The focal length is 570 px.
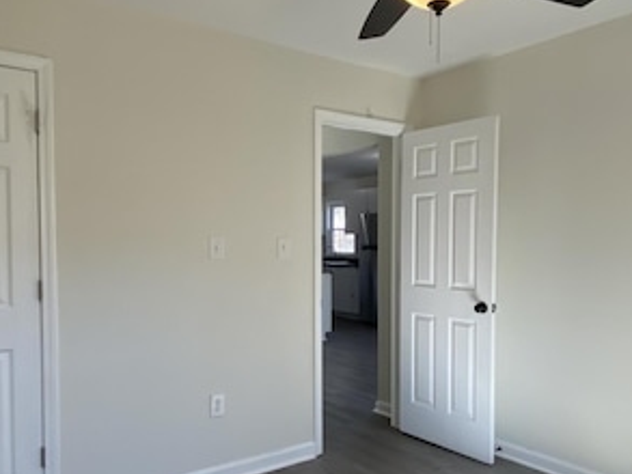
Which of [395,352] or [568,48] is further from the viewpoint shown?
[395,352]

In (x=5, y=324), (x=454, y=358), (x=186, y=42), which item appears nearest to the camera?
(x=5, y=324)

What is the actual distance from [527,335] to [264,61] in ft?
7.09

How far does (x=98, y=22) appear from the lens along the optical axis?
2.66m

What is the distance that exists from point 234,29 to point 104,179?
41.1 inches

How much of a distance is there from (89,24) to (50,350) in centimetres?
148

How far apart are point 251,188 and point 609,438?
90.1 inches

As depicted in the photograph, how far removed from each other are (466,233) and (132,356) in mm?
2002

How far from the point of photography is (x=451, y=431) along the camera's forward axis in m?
3.45

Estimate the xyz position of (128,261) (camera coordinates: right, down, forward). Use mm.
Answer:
(-896, 126, 2722)

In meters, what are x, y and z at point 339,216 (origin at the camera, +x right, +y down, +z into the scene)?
(0.40, -0.31, 9.42)

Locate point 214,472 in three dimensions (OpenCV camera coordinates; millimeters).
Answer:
(-538, 1262, 2970)

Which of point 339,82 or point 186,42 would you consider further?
point 339,82

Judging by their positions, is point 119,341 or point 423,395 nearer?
point 119,341

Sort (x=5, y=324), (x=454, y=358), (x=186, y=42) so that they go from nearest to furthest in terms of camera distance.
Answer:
(x=5, y=324) < (x=186, y=42) < (x=454, y=358)

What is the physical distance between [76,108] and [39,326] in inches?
38.8

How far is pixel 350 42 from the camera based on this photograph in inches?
126

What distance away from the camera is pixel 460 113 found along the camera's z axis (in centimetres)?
366

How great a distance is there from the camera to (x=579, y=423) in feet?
9.86

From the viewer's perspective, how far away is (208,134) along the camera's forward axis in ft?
9.77

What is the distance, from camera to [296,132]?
3.32m

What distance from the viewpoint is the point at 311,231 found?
11.1ft

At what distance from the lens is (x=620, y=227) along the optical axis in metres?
2.87
